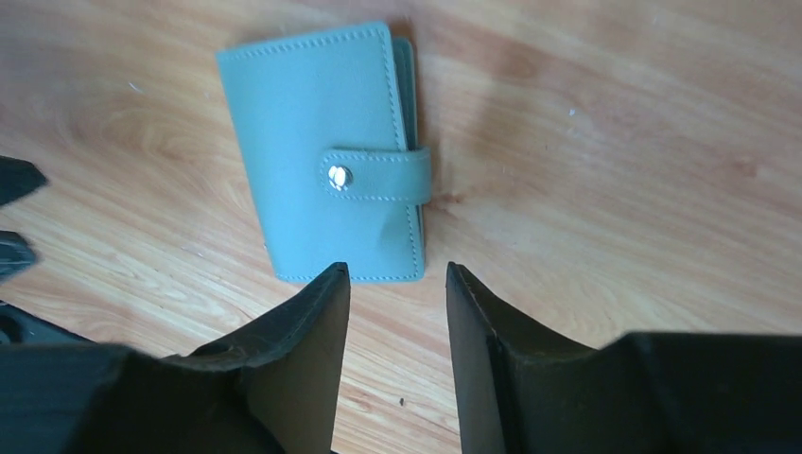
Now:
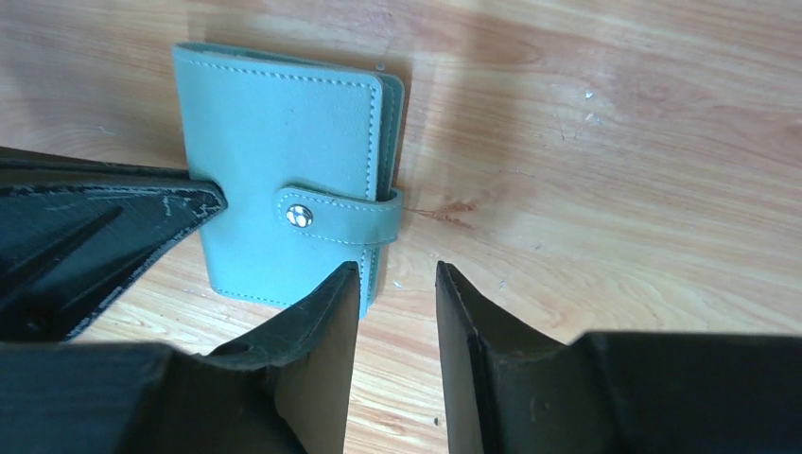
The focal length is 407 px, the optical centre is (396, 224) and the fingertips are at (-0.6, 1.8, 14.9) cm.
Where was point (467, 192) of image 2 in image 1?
[457, 185]
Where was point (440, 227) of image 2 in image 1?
[430, 215]
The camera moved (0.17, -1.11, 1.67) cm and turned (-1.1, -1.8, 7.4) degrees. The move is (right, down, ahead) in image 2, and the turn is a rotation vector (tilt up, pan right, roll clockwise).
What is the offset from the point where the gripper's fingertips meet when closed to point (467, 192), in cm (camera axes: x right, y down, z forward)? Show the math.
Same point in image 1: (457, 185)
Lens distortion: small
Corrected for the turn = (457, 185) rotated by (1.1, 1.8, -7.4) degrees = (464, 168)
Parallax in y = 168 - 192 = -24 px
Pixels from centre = 168 - 224 = -56 px
Depth = (focal length * move down - pixels from centre * move ahead) / parallax = (407 * (-1.11) - (-56) * 1.67) / (-24) = (-451.77 - (-93.52)) / (-24) = -358.25 / (-24) = 14.9 cm
Right of the camera = (x - centre x) * depth / focal length = (467 - 396) * 14.9 / 407 = 2.6 cm
Down from the camera = (y - centre y) * depth / focal length = (192 - 224) * 14.9 / 407 = -1.2 cm
Offset = (right, down, depth) - fingertips = (2.6, -1.2, 14.9) - (-0.6, 1.8, 14.9) = (3.2, -3.0, 0.0) cm
Between the fingers? no
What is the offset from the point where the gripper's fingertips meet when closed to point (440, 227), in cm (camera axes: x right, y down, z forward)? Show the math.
Same point in image 1: (430, 215)
Lens distortion: small
Corrected for the turn = (430, 215) rotated by (1.1, 1.8, -7.4) degrees = (441, 202)
Parallax in y = 202 - 227 = -25 px
Pixels from centre = 202 - 224 = -22 px
Depth = (focal length * move down - pixels from centre * move ahead) / parallax = (407 * (-1.11) - (-22) * 1.67) / (-25) = (-451.77 - (-36.74)) / (-25) = -415.03 / (-25) = 16.6 cm
Right of the camera = (x - centre x) * depth / focal length = (440 - 396) * 16.6 / 407 = 1.8 cm
Down from the camera = (y - centre y) * depth / focal length = (227 - 224) * 16.6 / 407 = 0.1 cm
Offset = (right, down, depth) - fingertips = (1.8, 0.1, 16.6) - (-0.6, 1.8, 14.9) = (2.4, -1.7, 1.7) cm
Between the fingers? no
